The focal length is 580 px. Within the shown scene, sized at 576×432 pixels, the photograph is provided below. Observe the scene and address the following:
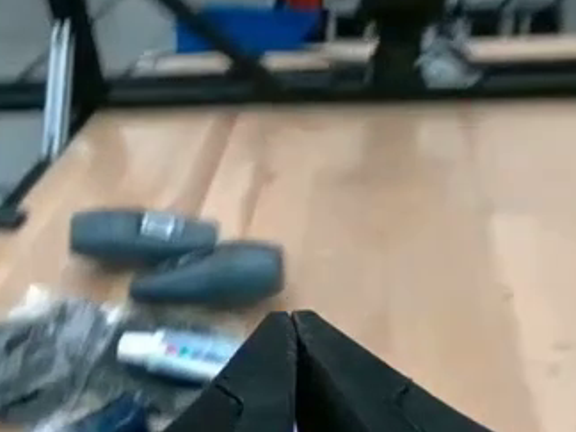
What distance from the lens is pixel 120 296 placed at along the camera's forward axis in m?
0.420

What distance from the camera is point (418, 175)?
1.754 feet

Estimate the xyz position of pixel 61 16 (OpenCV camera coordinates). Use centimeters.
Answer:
(-25.2, -22.1, 62.4)

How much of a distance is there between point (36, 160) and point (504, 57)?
0.537 metres

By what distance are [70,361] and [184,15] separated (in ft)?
1.357

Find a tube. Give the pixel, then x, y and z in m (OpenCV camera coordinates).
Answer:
(176, 354), at (-0.067, 0.083, 0.336)

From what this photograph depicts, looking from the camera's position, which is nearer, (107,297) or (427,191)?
(107,297)

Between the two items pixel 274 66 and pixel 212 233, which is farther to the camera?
pixel 274 66

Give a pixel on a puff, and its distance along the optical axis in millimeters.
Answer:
(8, 365), 342 millimeters

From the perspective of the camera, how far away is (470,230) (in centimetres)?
46.3

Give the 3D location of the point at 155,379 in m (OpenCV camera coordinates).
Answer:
(-0.082, 0.100, 0.344)

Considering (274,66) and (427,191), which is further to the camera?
(274,66)

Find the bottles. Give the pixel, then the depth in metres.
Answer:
(141,233), 0.429 metres

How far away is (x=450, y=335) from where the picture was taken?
0.376 metres

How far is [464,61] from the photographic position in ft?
2.147

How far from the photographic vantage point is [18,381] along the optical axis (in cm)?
33.3

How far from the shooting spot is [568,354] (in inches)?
14.11

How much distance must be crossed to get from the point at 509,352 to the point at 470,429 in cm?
32.4

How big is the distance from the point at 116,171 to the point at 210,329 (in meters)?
0.261

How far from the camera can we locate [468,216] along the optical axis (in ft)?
1.571
